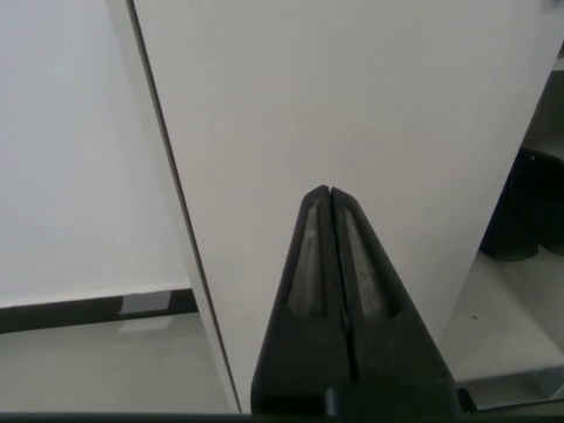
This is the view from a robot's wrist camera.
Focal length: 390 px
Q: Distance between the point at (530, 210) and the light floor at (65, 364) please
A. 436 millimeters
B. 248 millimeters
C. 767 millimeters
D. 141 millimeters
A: C
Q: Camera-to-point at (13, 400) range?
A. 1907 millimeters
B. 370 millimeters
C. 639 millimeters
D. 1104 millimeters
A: C
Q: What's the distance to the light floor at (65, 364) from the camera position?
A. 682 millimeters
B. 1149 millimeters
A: A
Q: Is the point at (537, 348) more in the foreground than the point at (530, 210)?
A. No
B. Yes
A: A
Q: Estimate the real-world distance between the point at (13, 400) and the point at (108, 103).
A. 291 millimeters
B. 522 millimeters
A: B
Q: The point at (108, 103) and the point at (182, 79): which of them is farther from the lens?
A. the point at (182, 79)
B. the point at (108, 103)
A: B
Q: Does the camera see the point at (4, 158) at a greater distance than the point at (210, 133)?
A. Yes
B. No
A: A
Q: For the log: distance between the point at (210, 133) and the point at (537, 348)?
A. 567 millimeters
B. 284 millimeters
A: A
